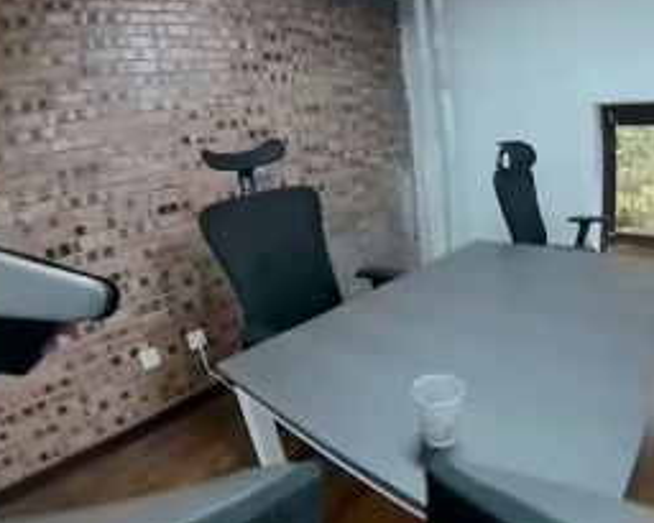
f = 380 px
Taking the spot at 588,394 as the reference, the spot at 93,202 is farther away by 3 feet.
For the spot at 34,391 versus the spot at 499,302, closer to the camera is the spot at 499,302.
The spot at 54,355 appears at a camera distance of 5 feet.
